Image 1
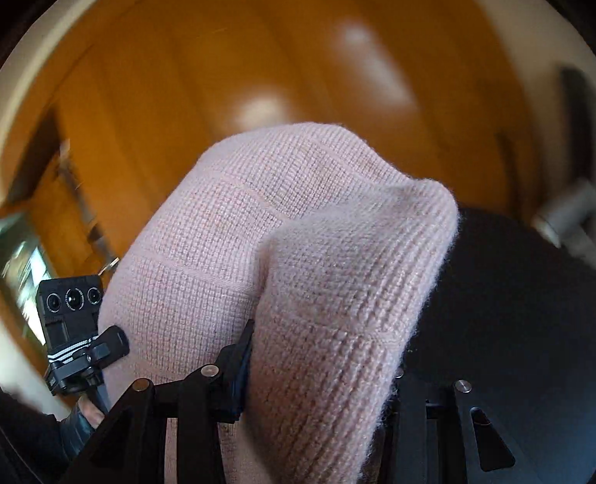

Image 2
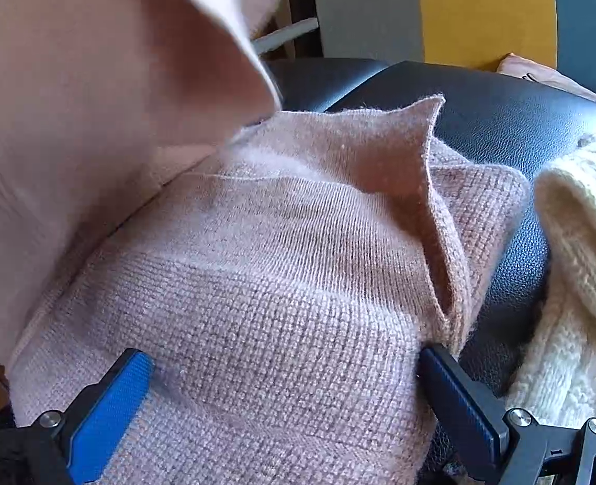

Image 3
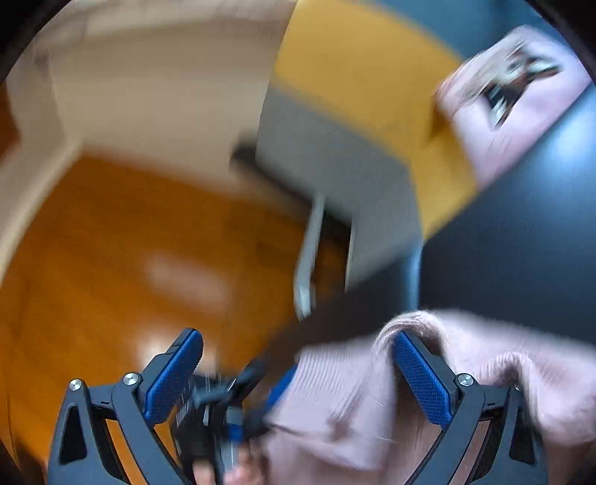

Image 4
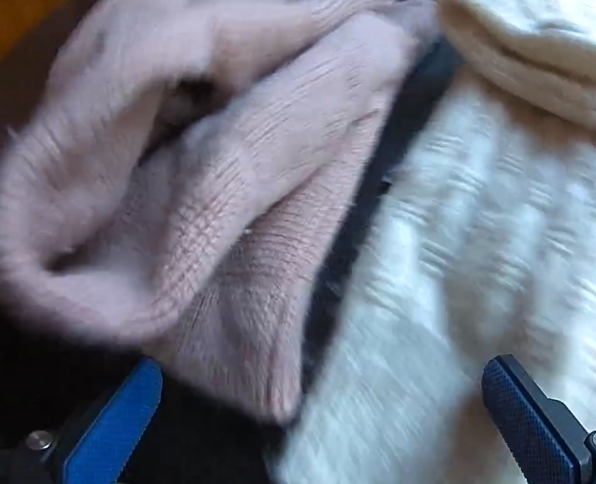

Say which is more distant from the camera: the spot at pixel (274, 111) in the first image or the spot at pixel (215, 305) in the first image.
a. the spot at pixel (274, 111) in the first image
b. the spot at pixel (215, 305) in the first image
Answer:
a
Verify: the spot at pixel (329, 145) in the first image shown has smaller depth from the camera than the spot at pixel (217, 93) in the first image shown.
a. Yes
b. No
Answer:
a
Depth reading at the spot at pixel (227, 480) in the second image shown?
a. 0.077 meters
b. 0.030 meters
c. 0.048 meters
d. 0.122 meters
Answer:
a
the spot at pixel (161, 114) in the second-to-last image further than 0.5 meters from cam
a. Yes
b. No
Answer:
a
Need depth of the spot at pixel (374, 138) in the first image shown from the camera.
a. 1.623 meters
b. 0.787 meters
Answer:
b
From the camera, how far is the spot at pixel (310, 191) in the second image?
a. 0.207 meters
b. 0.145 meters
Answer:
b
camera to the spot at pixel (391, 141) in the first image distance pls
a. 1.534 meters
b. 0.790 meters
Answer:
b
